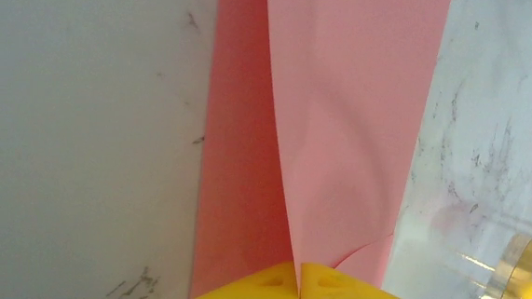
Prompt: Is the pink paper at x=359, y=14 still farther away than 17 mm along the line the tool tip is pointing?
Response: yep

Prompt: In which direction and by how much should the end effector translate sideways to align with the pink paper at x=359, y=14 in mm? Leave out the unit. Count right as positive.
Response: 16

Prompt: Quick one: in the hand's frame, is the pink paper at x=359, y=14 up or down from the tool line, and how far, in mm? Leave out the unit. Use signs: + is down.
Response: -60

